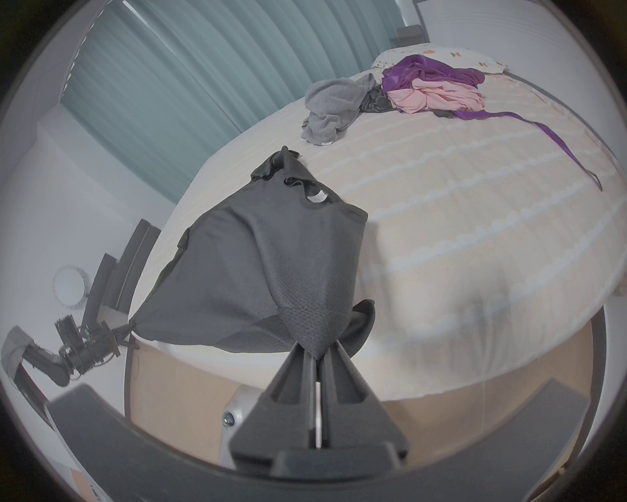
depth of the point at column 407, row 172:
22.7 centimetres
sensor-to-point at column 459, row 168 distance:
18.6 centimetres
the point at column 192, row 154 camera depth:
146.5 centimetres
the point at column 427, row 232 depth (from camera):
17.5 centimetres
farther one between the point at column 168, row 312 and the point at column 312, row 116:
the point at column 312, row 116
viewer distance to the point at column 395, row 285:
16.7 centimetres
distance from the point at column 168, row 312 to the point at column 395, row 285:
45.8 centimetres
